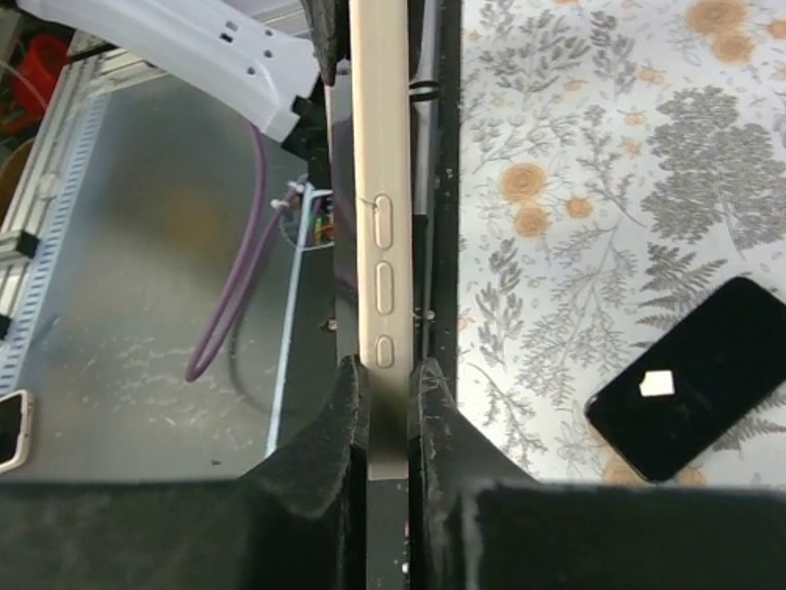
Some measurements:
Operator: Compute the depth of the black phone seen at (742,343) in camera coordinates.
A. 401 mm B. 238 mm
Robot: A
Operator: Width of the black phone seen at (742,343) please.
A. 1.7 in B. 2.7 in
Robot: B
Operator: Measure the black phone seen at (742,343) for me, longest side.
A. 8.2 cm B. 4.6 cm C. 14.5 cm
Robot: C
